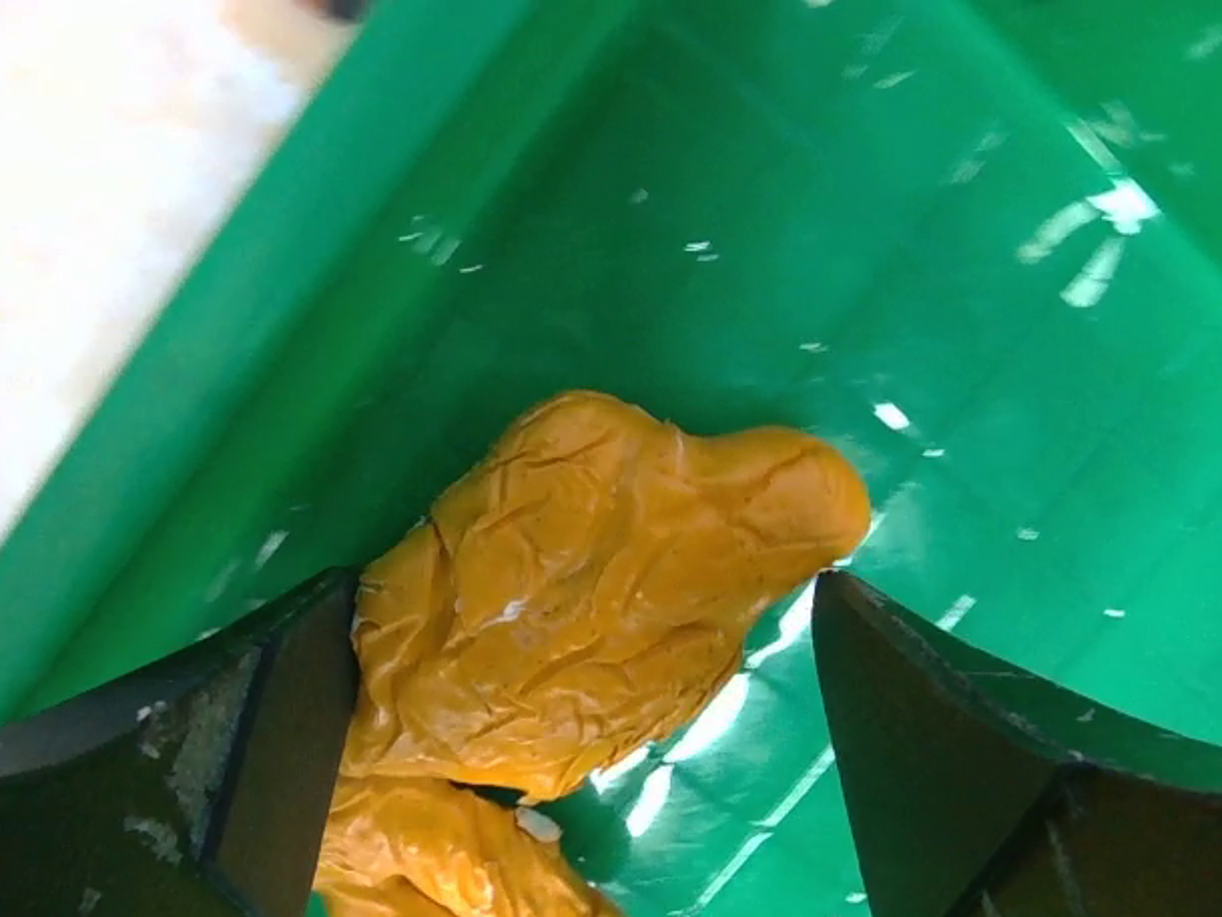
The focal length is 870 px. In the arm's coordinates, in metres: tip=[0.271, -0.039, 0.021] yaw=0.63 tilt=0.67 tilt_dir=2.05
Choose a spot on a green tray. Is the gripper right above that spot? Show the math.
Green tray: at (990, 235)
Where the gripper would land: (582, 594)
Error right in the picture ≈ 0.071 m
Error up in the picture ≈ 0.062 m
Picture right, in the arm's axes = (cos(yaw), sin(yaw)) = (cos(0.63), sin(0.63)) = (0.808, 0.589)
Picture up, in the arm's axes = (-sin(yaw), cos(yaw)) = (-0.589, 0.808)
Move = error right × picture right + error up × picture up = 0.071 × (0.808, 0.589) + 0.062 × (-0.589, 0.808) = (0.021, 0.092) m
New position = tip + move = (0.271, -0.039) + (0.021, 0.092) = (0.292, 0.053) m
Length of the move = √(0.021² + 0.092²) = 0.094 m
Lined up (within 0.02 m)? 0.094 ≥ 0.02, so no
